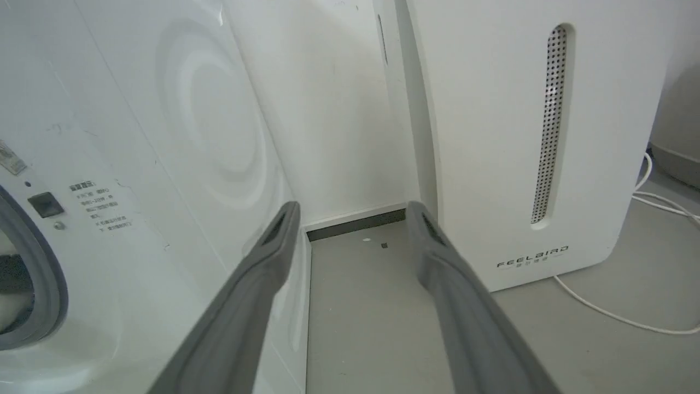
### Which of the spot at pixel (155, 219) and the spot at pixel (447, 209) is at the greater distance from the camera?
the spot at pixel (447, 209)

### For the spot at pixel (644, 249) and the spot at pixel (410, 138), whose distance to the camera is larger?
the spot at pixel (644, 249)

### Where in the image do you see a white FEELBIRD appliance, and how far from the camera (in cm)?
(519, 136), 38.4 centimeters

